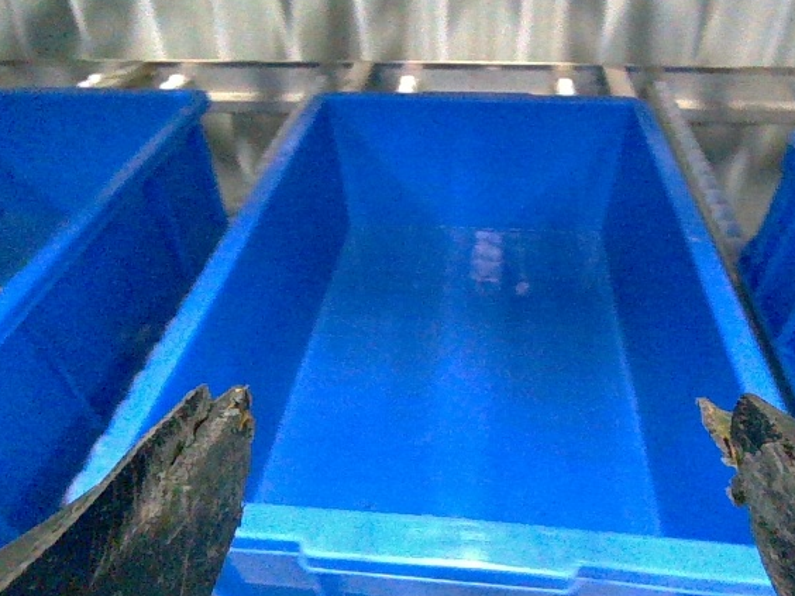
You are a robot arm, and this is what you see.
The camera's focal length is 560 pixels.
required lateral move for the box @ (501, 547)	right
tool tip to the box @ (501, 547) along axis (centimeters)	7
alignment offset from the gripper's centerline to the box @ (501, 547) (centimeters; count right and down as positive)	[2, 14]
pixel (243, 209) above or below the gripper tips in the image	above
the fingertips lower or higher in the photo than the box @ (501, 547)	higher
